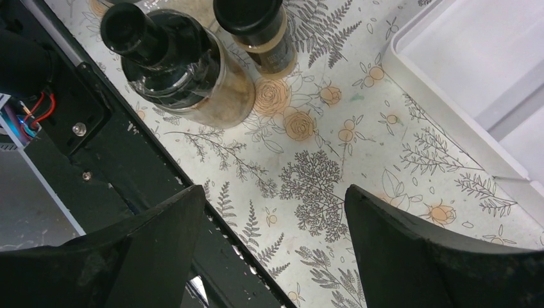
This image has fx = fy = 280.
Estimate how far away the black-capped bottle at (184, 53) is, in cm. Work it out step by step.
Real size ≈ 5.5 cm
Edges: (147, 99), (205, 28)
Size in pixels = sqrt((205 - 147)^2 + (99 - 28)^2) = 92 px
Distance from the camera = focal length * real size / size in pixels = 280 * 5.5 / 92 = 16.7 cm
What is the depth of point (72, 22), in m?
0.307
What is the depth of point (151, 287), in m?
0.089
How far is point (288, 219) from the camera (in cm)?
25.8
